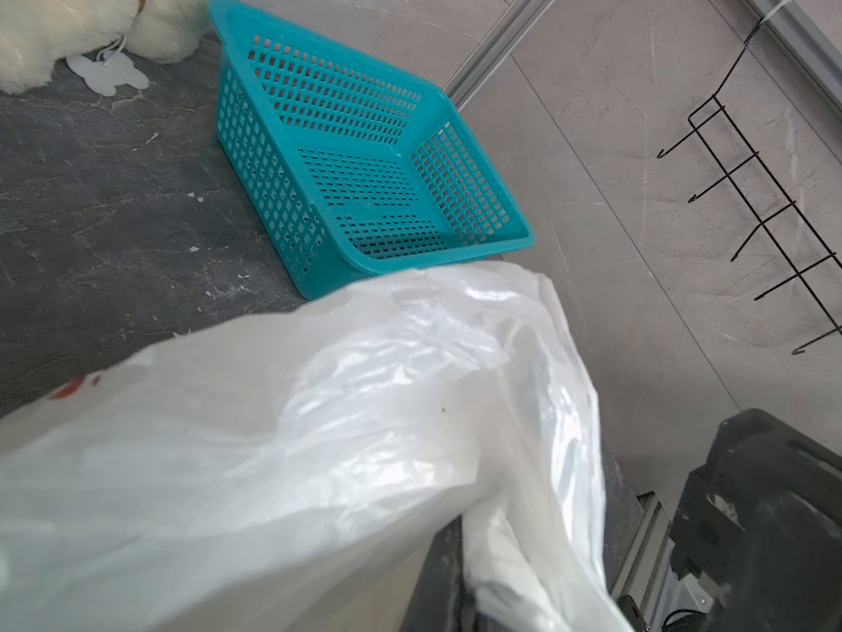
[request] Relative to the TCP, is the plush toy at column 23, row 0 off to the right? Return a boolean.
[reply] false
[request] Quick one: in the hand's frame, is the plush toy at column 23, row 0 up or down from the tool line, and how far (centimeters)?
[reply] It's 12.5 cm up.
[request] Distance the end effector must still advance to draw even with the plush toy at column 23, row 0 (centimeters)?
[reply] 27.4 cm or so.
